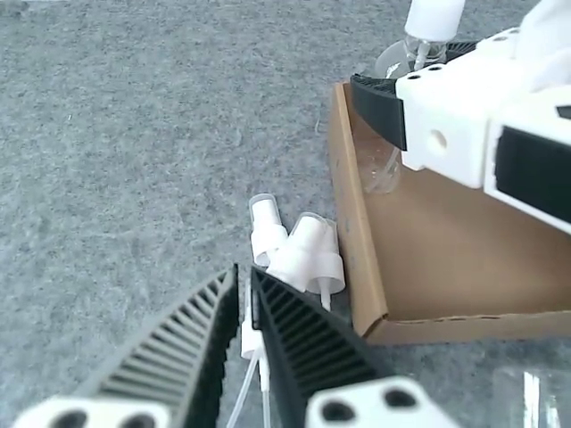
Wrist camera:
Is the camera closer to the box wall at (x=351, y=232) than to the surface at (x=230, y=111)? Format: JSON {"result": true}
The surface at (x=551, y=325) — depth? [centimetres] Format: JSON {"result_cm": 20.7}
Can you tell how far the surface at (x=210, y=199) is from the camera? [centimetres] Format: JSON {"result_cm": 28.9}
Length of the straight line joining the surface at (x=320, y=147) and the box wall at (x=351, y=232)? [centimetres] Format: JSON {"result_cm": 11.5}
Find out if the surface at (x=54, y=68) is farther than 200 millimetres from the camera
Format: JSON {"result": true}
